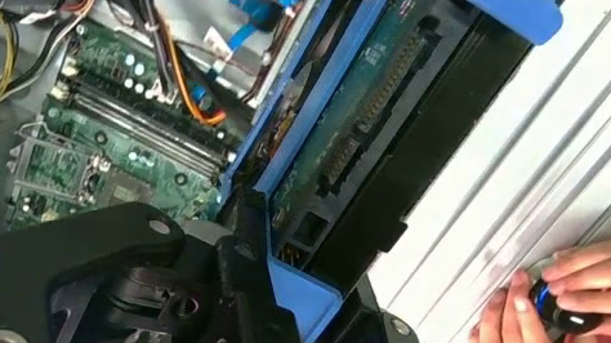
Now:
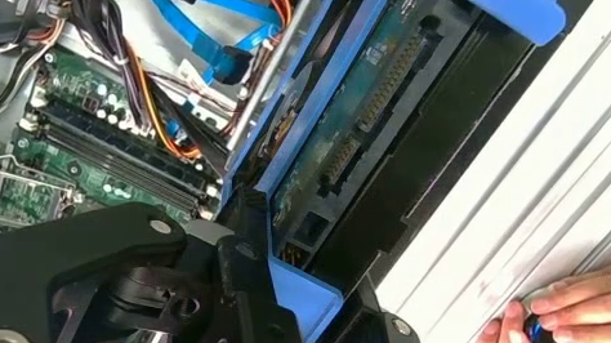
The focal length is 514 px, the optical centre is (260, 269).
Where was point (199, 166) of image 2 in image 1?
[220, 135]
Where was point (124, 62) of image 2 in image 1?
[155, 29]
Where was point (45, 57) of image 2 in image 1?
[77, 29]
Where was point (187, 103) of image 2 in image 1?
[212, 71]
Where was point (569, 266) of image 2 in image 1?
[574, 235]
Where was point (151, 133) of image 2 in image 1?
[176, 101]
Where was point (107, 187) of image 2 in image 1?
[132, 155]
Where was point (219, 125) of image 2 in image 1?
[240, 94]
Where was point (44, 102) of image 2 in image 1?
[75, 71]
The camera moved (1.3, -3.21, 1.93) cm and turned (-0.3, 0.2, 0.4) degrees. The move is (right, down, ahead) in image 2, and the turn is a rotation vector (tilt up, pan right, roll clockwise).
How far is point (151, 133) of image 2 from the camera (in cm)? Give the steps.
Same point in image 1: (176, 101)
Lens distortion: small
With the camera's turn undone = (176, 101) rotated by (0.3, -0.2, -0.4) degrees = (173, 99)
Parallax in y = 99 - 133 = -34 px
Pixels from centre = 99 - 269 = -170 px
Depth = (focal length × move down - pixels from centre × move ahead) / parallax = (514 × (-3.21) - (-170) × 1.93) / (-34) = (-1649.94 - (-328.1)) / (-34) = -1321.84 / (-34) = 38.9 cm
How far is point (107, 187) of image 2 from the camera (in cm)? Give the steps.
Same point in image 1: (132, 155)
Lens distortion: small
With the camera's turn undone = (132, 155) rotated by (0.3, -0.2, -0.4) degrees = (129, 153)
Parallax in y = 153 - 187 = -34 px
Pixels from centre = 153 - 269 = -116 px
Depth = (focal length × move down - pixels from centre × move ahead) / parallax = (514 × (-3.21) - (-116) × 1.93) / (-34) = (-1649.94 - (-223.88)) / (-34) = -1426.06 / (-34) = 41.9 cm
